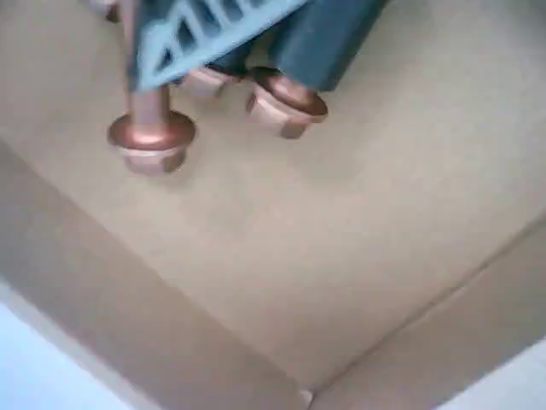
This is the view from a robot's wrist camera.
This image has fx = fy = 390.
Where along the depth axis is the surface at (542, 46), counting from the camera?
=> around 12.0 cm
